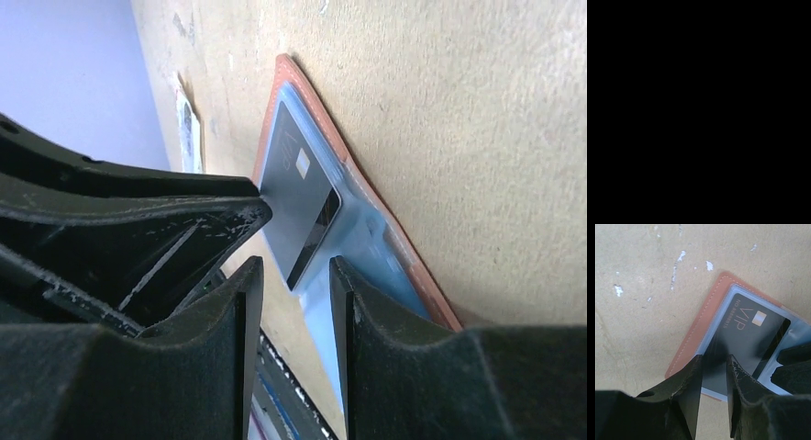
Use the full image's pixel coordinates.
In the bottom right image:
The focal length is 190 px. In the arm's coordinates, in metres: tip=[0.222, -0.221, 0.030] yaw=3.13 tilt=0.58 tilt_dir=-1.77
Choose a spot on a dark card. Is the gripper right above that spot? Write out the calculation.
Dark card: at (753, 330)
Going straight down, the gripper lands at: (713, 353)
Gap right in the picture ~ 0.034 m
Gap up in the picture ~ 0.020 m
Picture right, in the arm's axes = (cos(yaw), sin(yaw)) = (cos(3.13), sin(3.13)) = (-1.000, 0.012)
Picture up, in the arm's axes = (-sin(yaw), cos(yaw)) = (-0.012, -1.000)
Move = gap right * picture right + gap up * picture up = 0.034 * (-1.000, 0.012) + 0.020 * (-0.012, -1.000) = (-0.034, -0.020) m
Goal = tip + move = (0.222, -0.221) + (-0.034, -0.020) = (0.188, -0.241) m
Distance to move = sqrt((-0.034)**2 + (-0.020)**2) = 0.039 m
Lined up (within 0.02 m)? 0.039 >= 0.02, so no
